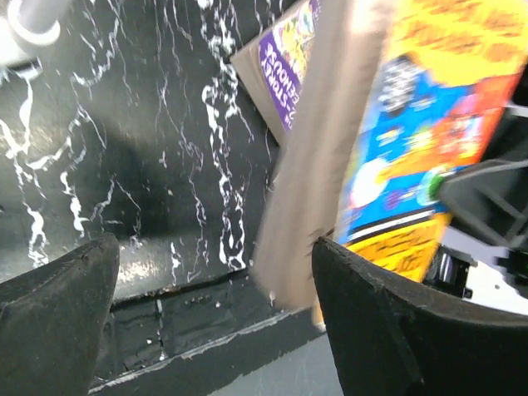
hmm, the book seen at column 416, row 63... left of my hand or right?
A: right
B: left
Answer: A
